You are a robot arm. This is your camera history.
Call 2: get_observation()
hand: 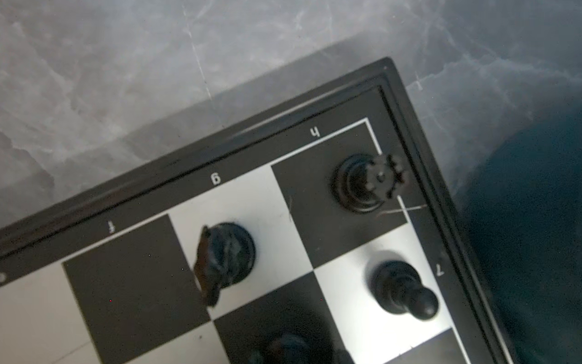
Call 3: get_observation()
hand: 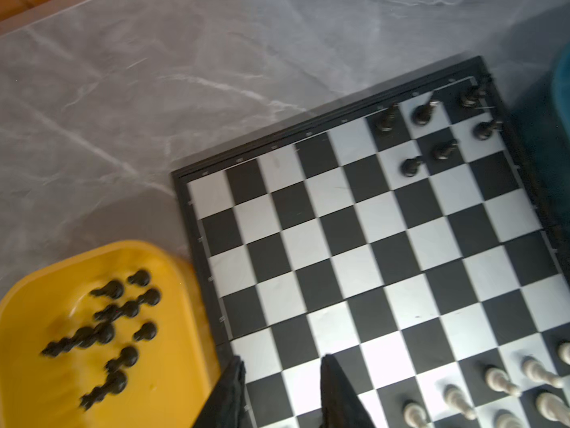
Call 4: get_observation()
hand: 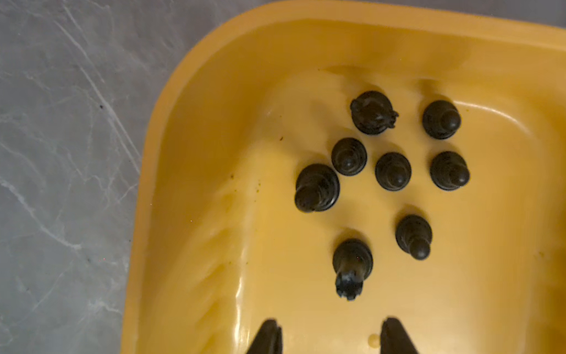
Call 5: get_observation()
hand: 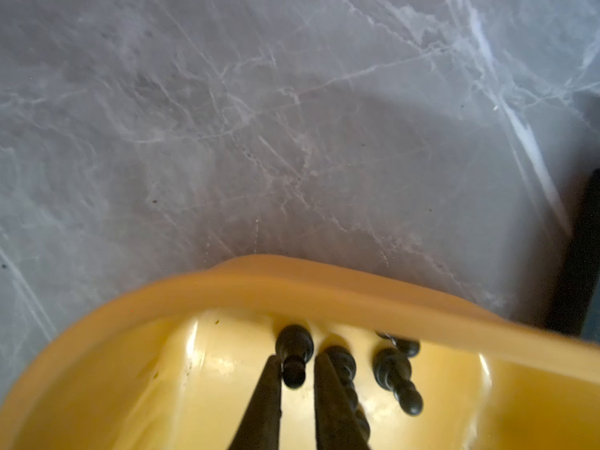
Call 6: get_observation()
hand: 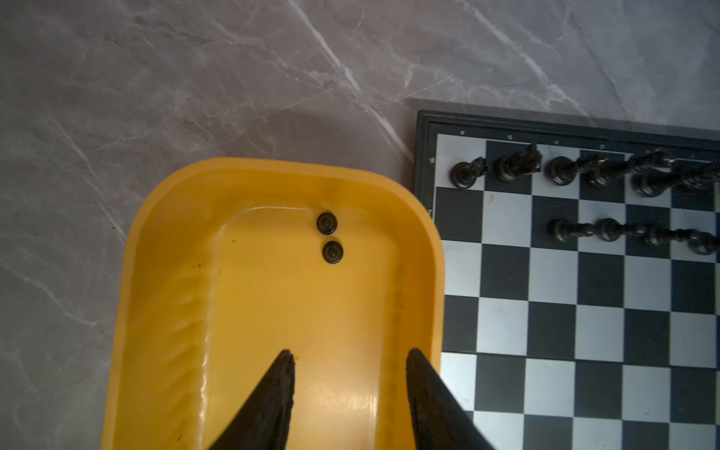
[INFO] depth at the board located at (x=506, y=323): 17.8 cm
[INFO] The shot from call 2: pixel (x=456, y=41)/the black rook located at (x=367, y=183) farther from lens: Pixel (x=456, y=41)
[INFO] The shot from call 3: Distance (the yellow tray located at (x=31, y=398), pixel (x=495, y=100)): 47.4 cm
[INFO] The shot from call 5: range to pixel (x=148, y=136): 10.8 cm
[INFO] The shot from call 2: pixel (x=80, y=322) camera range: 9.6 cm
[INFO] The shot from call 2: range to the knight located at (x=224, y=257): 7.3 cm
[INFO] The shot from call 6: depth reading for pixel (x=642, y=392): 17.9 cm
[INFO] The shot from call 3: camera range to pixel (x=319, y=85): 28.9 cm
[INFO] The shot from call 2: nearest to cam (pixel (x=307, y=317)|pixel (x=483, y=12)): Pixel (x=307, y=317)
